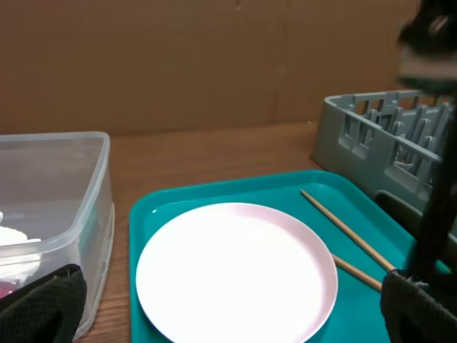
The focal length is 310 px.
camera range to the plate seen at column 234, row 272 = 30.6cm
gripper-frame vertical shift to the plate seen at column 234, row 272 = down by 15.1cm
